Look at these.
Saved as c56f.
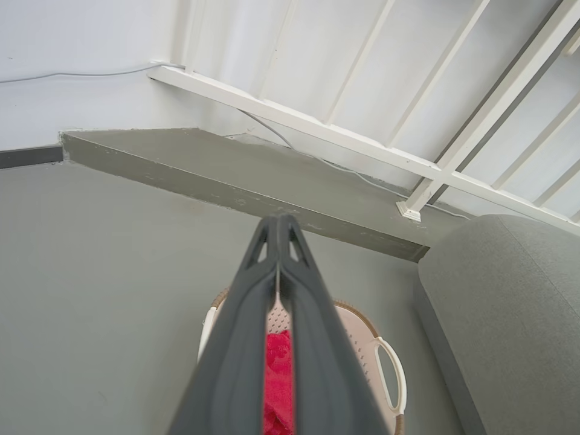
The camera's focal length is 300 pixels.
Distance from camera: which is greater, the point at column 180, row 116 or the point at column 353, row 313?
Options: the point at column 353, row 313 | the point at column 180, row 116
the point at column 180, row 116
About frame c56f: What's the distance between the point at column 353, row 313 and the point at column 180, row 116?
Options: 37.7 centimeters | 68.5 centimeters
68.5 centimeters
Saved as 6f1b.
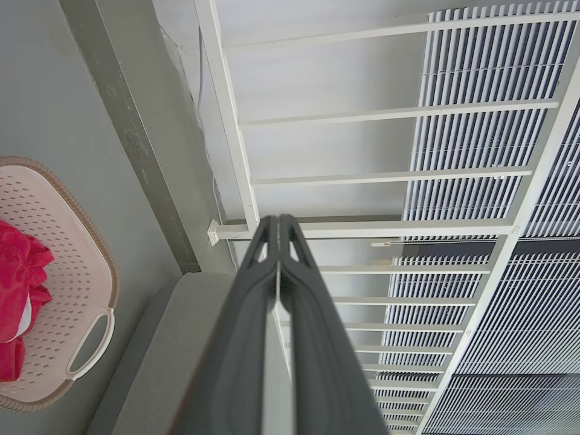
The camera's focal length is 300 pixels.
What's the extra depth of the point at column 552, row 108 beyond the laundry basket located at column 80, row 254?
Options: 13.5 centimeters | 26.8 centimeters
26.8 centimeters
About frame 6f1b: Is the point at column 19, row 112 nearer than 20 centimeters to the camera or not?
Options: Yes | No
No
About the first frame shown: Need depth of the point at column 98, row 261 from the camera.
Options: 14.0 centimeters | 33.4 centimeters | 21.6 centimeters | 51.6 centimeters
51.6 centimeters
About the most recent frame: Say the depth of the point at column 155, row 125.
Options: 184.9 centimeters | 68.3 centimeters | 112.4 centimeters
68.3 centimeters
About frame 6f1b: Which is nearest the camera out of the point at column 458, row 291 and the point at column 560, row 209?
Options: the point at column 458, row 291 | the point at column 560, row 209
the point at column 560, row 209
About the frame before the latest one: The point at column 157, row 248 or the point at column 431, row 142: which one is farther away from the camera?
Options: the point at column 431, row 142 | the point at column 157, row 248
the point at column 431, row 142
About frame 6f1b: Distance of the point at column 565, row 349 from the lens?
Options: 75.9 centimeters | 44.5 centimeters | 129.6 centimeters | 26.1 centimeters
129.6 centimeters
